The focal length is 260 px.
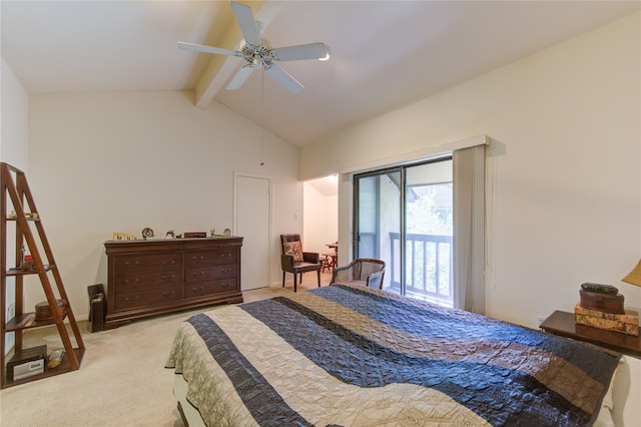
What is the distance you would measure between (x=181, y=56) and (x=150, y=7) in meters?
0.89

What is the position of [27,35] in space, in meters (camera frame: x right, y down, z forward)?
(-2.59, -1.57, 2.34)

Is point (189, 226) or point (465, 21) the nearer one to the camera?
point (465, 21)

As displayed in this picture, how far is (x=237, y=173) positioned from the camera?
4.70 m

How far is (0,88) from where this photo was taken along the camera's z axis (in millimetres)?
2432

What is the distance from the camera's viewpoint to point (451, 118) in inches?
116

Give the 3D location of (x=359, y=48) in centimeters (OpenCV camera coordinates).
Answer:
(40, -170, 274)

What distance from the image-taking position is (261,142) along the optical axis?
500 cm

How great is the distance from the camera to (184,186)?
4180 mm

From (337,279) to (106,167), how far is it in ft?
11.3

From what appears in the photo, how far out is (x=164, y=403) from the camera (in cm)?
188

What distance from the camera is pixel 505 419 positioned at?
0.79 m

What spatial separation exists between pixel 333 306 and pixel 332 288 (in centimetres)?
44

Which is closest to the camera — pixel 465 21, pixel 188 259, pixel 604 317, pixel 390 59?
pixel 604 317

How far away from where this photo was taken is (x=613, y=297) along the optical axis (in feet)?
5.69

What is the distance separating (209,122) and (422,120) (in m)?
3.33

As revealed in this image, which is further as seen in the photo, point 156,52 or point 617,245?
point 156,52

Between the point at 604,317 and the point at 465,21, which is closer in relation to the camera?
the point at 604,317

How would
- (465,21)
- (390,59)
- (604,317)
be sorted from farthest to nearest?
(390,59) → (465,21) → (604,317)

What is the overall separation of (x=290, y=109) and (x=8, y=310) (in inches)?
155

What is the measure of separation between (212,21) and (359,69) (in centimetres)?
160

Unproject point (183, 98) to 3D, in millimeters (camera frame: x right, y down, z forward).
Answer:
(-2158, -1810, 4180)

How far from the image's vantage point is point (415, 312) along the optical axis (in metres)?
1.74
